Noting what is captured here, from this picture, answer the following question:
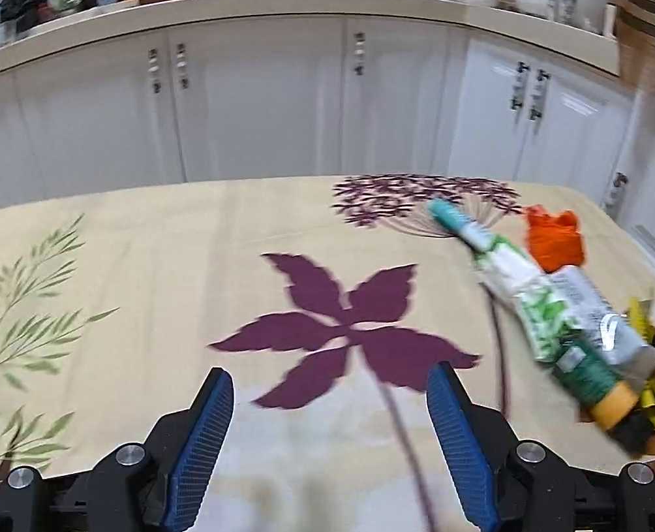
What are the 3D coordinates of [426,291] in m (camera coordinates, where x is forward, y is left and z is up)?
(0.237, -0.060, -0.015)

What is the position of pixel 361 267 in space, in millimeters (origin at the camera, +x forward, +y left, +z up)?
(255, -22, -1)

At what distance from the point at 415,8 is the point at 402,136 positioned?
380 millimetres

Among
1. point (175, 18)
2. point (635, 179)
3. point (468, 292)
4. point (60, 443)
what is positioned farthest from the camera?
point (175, 18)

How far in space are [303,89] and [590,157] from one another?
702 millimetres

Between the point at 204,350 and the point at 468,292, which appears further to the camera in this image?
the point at 468,292

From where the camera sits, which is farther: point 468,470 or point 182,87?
point 182,87

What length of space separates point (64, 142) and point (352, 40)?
80.3 centimetres

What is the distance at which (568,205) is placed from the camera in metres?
0.329

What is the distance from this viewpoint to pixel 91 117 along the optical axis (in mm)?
851

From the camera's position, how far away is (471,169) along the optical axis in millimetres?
1069

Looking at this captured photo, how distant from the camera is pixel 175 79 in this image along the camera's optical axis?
860 millimetres

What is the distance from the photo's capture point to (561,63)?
2.102ft

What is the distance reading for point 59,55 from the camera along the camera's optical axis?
0.723 meters

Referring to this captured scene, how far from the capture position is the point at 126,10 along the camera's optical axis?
0.699 metres

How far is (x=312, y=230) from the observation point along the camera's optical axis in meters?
0.285

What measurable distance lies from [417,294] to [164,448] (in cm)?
18.4

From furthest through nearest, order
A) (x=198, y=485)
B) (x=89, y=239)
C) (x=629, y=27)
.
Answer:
(x=629, y=27) > (x=89, y=239) > (x=198, y=485)

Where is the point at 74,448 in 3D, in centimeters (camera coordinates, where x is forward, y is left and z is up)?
(14.6, 11.9, -8.4)

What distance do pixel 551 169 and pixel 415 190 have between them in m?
0.600

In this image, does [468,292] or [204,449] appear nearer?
[204,449]

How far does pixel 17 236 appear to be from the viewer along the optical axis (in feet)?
0.927

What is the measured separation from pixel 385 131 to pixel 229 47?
49.4 centimetres
